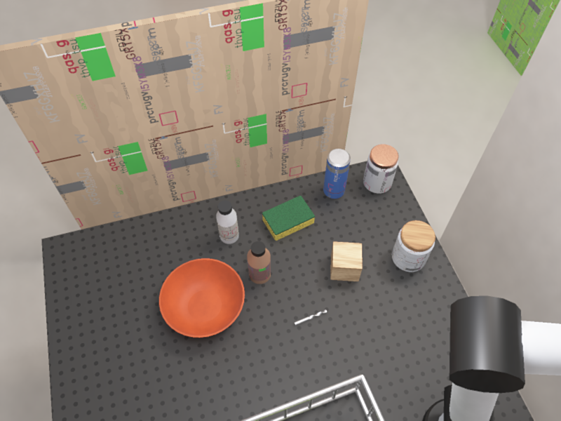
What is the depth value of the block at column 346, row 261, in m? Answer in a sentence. The distance between the lens and the block at column 346, row 261 is 1.13 m.
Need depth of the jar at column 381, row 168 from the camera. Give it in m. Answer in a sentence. In camera coordinates, the jar at column 381, row 168 has a depth of 1.23 m.
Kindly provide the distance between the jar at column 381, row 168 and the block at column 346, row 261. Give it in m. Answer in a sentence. The Euclidean distance from the jar at column 381, row 168 to the block at column 346, row 261 measures 0.24 m.
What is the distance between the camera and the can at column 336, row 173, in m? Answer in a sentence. The distance between the lens and the can at column 336, row 173 is 1.21 m.
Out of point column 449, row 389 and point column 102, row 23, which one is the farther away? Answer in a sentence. Of point column 449, row 389 and point column 102, row 23, the one with the larger depth is point column 102, row 23.
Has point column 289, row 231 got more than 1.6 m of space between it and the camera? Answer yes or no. No.
